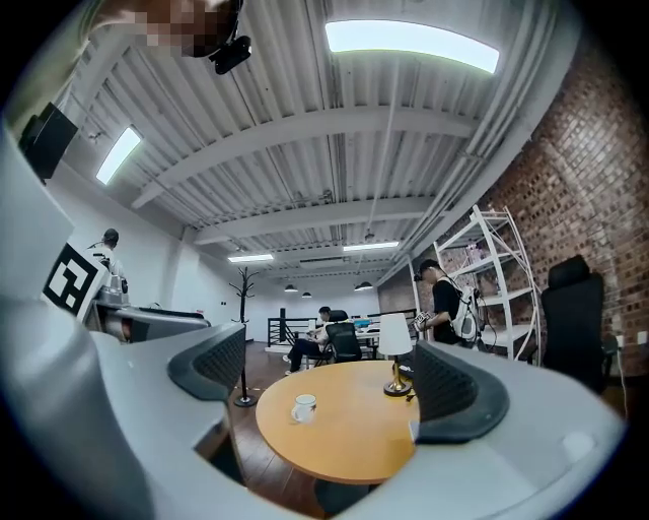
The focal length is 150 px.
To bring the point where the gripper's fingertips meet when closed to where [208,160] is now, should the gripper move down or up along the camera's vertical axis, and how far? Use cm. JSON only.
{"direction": "up", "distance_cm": 108.2}

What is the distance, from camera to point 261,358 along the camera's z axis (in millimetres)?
3010

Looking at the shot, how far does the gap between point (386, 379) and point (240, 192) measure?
278.5cm

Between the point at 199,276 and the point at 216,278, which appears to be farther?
the point at 216,278

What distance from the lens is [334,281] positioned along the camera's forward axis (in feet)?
16.390

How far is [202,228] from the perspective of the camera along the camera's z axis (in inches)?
111.24

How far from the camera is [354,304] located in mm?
4667

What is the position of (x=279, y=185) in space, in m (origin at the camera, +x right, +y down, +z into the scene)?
(-0.704, -1.055, 2.093)

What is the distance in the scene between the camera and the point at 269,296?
16.287ft

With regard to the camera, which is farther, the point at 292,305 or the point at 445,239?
the point at 292,305

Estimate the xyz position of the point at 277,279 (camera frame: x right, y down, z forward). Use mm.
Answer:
(-1741, 843, 5188)

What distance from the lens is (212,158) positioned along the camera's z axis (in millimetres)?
1229

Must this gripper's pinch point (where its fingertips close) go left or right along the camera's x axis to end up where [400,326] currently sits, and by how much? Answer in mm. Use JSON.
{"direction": "right", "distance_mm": 324}

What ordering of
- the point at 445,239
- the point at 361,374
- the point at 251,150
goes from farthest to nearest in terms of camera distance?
1. the point at 445,239
2. the point at 251,150
3. the point at 361,374

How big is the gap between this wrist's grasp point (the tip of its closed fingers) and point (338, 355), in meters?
1.809

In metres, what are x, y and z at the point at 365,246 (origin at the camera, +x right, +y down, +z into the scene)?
(0.789, -0.196, 3.001)

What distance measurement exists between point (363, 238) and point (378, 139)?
8.387 feet

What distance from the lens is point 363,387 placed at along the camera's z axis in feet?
2.020

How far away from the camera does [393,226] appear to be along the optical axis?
10.825 ft

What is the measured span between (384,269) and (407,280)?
0.920m

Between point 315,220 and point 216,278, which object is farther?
point 216,278

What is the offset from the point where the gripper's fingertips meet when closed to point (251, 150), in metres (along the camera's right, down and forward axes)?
(-0.723, -1.083, 1.117)

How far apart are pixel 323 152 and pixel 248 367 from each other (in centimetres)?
379.4

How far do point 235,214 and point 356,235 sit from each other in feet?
8.936

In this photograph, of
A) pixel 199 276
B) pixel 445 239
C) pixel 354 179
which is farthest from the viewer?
pixel 199 276

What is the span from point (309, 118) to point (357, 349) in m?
2.733

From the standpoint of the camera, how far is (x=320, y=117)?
1.130 m
